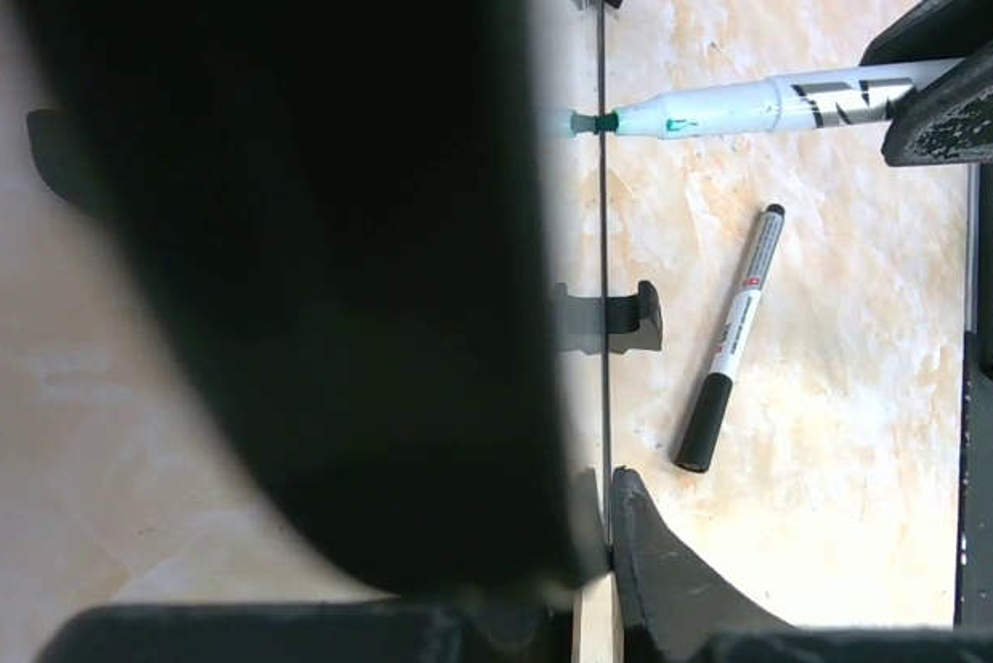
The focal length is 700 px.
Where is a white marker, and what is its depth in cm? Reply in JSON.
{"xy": [838, 97], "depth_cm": 12.5}
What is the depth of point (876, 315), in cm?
37.4
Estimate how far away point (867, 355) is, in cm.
35.9
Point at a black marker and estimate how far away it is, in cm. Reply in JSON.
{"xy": [709, 408], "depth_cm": 26.2}
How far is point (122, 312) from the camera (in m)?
0.157
